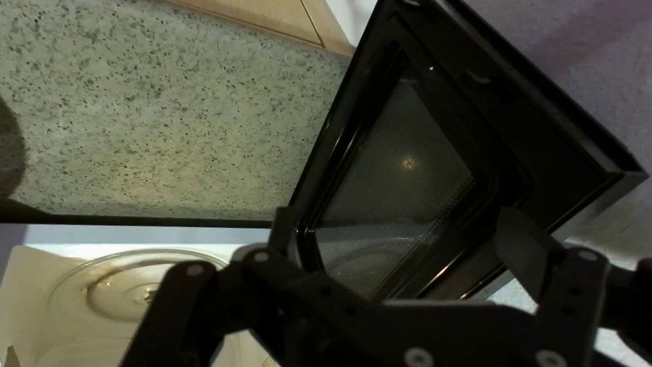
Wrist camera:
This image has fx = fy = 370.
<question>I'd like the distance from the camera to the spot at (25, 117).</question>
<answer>371 mm</answer>
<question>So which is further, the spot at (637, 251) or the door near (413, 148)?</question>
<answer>the door near (413, 148)</answer>
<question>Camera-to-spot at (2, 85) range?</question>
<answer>342 mm</answer>
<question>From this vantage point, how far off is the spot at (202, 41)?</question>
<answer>363 mm</answer>
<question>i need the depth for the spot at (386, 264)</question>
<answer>379 mm</answer>
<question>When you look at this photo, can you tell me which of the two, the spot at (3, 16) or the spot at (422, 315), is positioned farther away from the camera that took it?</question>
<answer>the spot at (3, 16)</answer>
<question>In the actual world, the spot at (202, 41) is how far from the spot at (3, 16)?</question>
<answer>153 mm</answer>
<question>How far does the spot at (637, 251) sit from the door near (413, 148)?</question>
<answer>176 mm</answer>
